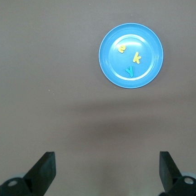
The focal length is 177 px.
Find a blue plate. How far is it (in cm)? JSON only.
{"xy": [131, 55], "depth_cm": 55.7}
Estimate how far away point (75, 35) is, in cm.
55.5
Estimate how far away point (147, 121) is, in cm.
59.8
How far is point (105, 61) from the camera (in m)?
0.55
